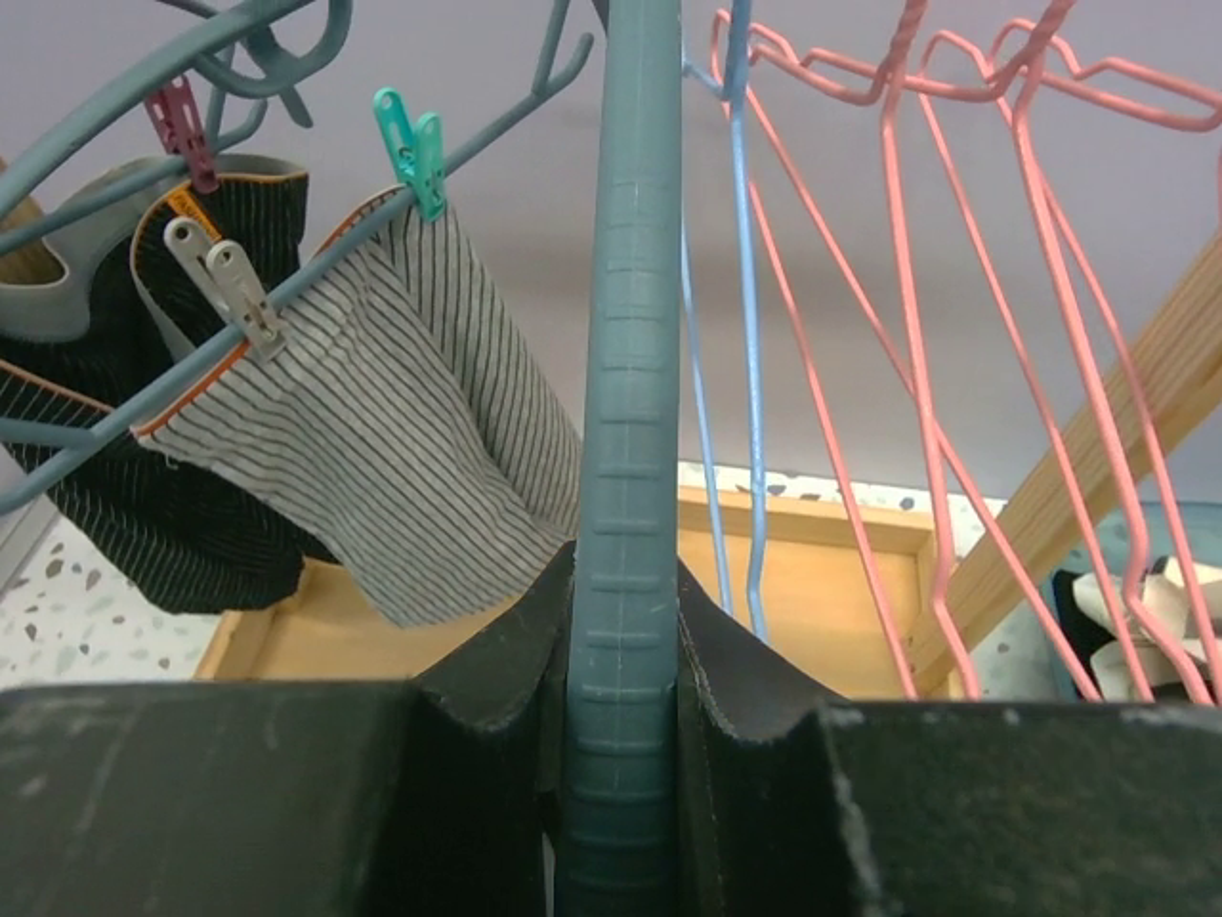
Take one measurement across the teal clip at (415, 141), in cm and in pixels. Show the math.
True size ≈ 5.1 cm
Opposite edges: (398, 93), (442, 213)
Size in pixels = √((442 − 398)² + (213 − 93)²) = 128 px
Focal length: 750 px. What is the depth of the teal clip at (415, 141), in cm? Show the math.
Distance from the camera = focal length × true size / size in pixels = 750 × 5.1 / 128 = 29.9 cm
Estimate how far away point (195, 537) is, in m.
0.42
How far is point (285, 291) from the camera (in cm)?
28.2
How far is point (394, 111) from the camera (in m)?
0.29
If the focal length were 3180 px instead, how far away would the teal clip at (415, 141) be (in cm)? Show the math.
Distance from the camera = focal length × true size / size in pixels = 3180 × 5.1 / 128 = 126.7 cm
